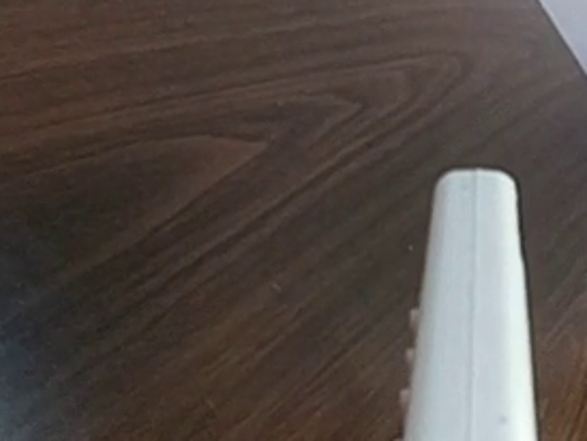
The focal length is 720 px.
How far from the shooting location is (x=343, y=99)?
369mm

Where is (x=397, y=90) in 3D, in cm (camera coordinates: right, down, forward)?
(5.9, -7.5, 40.9)

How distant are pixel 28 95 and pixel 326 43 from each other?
185mm

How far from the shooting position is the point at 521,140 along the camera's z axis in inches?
19.32

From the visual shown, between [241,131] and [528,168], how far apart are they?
0.25 meters

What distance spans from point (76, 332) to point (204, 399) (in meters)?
0.05

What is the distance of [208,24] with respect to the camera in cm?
32.5

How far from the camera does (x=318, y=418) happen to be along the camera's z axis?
26.4cm

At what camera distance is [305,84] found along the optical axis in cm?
35.4

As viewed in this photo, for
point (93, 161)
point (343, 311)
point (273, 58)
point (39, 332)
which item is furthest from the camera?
point (273, 58)

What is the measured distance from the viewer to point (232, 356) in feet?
0.83

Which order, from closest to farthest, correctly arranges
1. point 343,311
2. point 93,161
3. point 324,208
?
1. point 93,161
2. point 343,311
3. point 324,208

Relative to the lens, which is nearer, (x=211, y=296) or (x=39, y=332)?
(x=39, y=332)

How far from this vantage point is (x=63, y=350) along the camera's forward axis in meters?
0.21

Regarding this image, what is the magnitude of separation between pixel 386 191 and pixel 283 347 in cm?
11.8

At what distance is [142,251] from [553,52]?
0.51m

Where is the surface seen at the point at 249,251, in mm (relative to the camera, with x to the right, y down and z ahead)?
(-17, 12, 282)

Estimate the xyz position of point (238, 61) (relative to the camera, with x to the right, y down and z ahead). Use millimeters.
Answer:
(-26, -73, 328)

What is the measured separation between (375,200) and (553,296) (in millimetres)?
148

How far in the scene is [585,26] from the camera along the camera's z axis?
2.253 feet

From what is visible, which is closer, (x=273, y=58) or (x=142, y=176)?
(x=142, y=176)

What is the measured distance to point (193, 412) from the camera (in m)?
0.23
